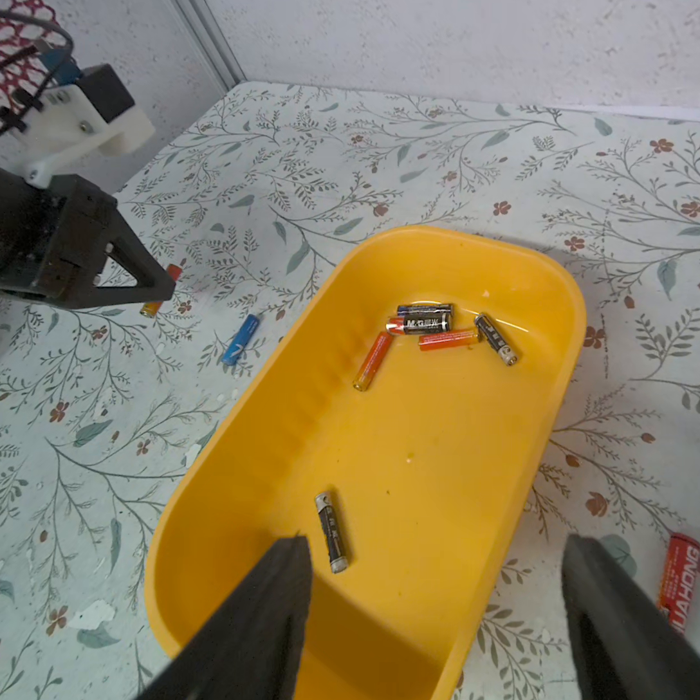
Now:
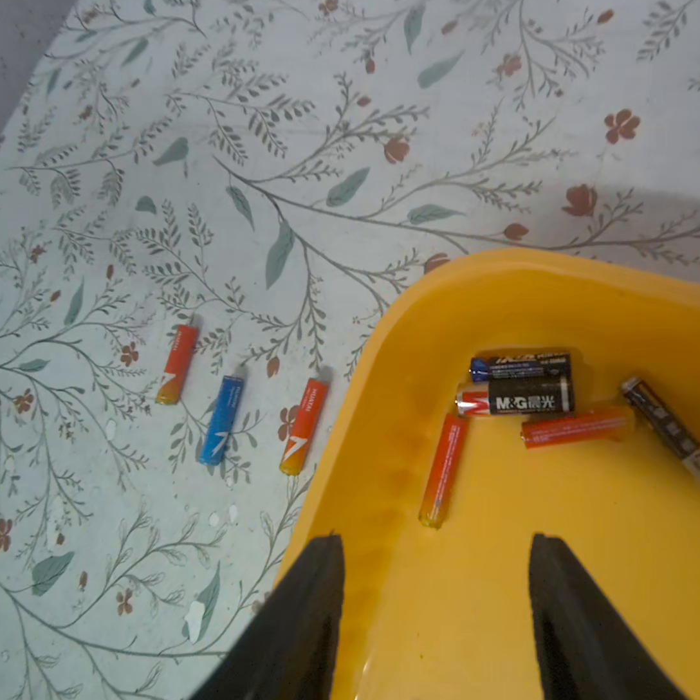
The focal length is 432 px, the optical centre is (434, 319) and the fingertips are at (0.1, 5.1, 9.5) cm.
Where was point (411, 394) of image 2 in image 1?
[359, 311]
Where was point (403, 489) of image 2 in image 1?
[347, 368]
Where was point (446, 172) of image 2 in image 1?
[406, 222]
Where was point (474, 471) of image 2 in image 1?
[390, 363]
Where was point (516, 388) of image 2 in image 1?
[419, 316]
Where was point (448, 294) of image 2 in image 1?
[381, 248]
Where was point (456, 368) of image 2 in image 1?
[388, 307]
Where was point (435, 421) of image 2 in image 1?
[373, 335]
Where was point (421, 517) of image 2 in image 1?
[354, 385]
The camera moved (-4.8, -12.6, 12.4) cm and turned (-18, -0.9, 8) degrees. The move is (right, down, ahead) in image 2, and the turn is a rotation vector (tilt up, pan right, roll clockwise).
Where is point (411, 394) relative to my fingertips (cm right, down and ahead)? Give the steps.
Same point in image 1: (359, 311)
Lens distortion: small
Without the rotation = (359, 311) rotated by (18, 0.9, -8) degrees = (352, 181)
Disparity in y = 181 − 394 = -213 px
Pixels from centre = 181 − 319 = -138 px
Depth = (focal length × move down − pixels from centre × move ahead) / disparity = (432 × (-12.6) − (-138) × 12.4) / (-213) = (-5443.2 − (-1711.2)) / (-213) = -3732 / (-213) = 17.5 cm
Right of the camera ≈ -0.9 cm
Down from the camera ≈ 2.8 cm
From the fingertips = (right, down, depth) − fingertips = (-0.9, 2.8, 17.5) − (0.1, 5.1, 9.5) = (-1.0, -2.3, 8.0) cm
Between the fingers? no
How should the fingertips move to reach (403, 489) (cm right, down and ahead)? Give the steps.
Same point in image 1: (347, 368)
Lens distortion: small
Without the rotation = (347, 368) rotated by (18, 0.9, -8) degrees = (351, 243)
Disparity in y = 243 − 489 = -246 px
Pixels from centre = 243 − 319 = -76 px
Depth = (focal length × move down − pixels from centre × move ahead) / disparity = (432 × (-12.6) − (-76) × 12.4) / (-246) = (-5443.2 − (-942.4)) / (-246) = -4500.8 / (-246) = 18.3 cm
Right of the camera ≈ -1.3 cm
Down from the camera ≈ 6.7 cm
From the fingertips = (right, down, depth) − fingertips = (-1.3, 6.7, 18.3) − (0.1, 5.1, 9.5) = (-1.4, 1.6, 8.8) cm
Between the fingers? no
